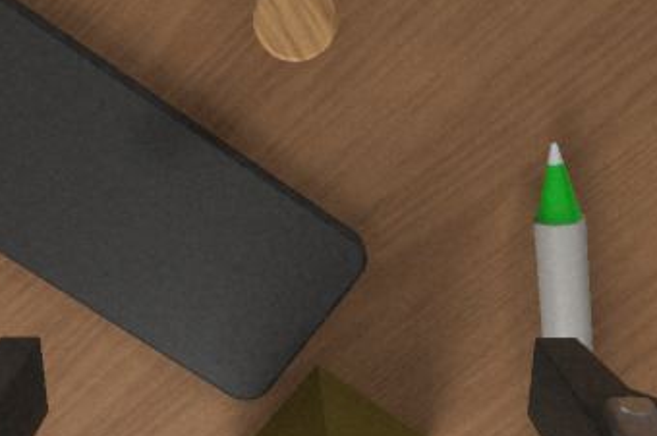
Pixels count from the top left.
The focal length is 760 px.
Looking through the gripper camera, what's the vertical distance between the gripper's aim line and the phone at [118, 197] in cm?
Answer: 0.4 cm up.
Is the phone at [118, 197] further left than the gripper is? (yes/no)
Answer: Yes.
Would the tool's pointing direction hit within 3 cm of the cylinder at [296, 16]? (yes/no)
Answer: No.
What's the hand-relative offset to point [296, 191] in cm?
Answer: 0.4 cm to the right; 0.5 cm up; 11.5 cm forward.
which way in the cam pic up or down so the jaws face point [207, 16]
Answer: Up.
